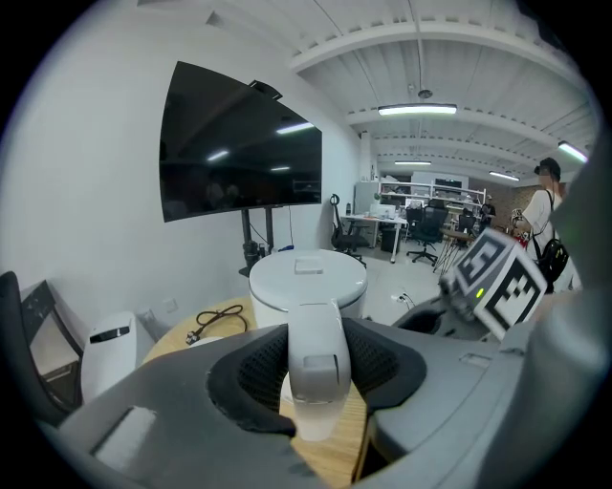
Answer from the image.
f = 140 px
depth reading for point <264, 198> = 0.79 m.
depth reading for point <338, 131> = 2.02 m.
depth reading for point <408, 153> = 3.51 m.
